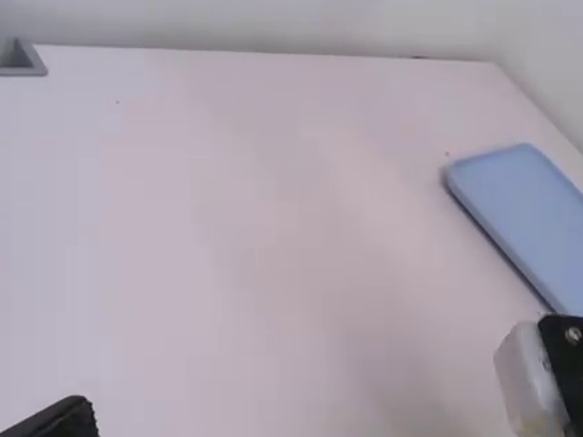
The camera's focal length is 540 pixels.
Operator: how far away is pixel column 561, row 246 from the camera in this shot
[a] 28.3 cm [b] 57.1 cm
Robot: [b] 57.1 cm
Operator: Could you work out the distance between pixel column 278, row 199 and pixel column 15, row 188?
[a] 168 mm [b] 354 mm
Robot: [a] 168 mm
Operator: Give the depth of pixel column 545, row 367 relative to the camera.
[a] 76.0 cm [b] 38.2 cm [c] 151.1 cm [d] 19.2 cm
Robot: [d] 19.2 cm
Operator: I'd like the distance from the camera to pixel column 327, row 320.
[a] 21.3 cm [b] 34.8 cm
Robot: [b] 34.8 cm
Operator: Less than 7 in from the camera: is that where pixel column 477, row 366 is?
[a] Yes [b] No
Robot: [b] No
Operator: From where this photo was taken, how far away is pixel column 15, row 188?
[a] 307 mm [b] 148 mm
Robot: [a] 307 mm
